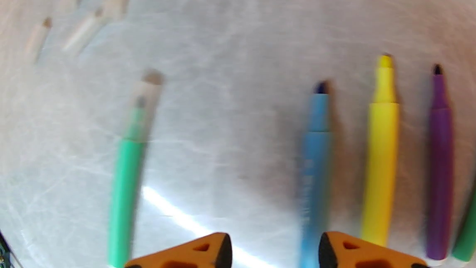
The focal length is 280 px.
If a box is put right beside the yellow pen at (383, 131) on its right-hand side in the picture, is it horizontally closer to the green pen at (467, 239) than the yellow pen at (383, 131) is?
yes
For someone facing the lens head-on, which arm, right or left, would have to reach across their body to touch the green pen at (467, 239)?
right
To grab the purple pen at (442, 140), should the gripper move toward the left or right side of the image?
right
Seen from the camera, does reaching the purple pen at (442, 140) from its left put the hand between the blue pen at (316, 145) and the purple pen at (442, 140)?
yes
